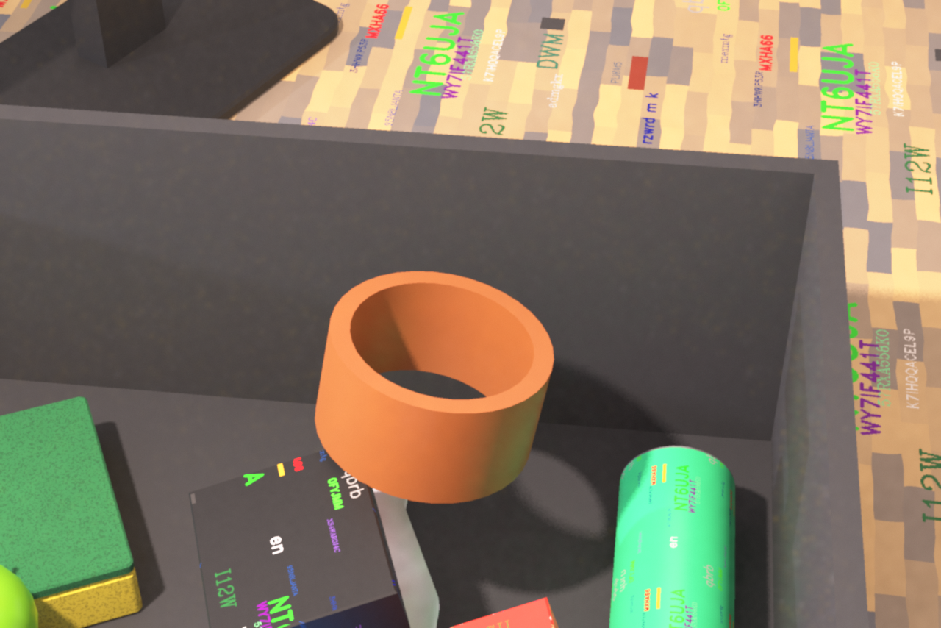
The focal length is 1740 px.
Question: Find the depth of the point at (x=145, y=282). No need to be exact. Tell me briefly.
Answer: About 0.84 m from the camera.

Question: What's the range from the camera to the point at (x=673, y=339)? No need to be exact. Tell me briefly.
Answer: The depth is 0.82 m.

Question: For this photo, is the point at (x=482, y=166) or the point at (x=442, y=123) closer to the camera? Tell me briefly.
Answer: Pretty sure it's the point at (x=482, y=166).

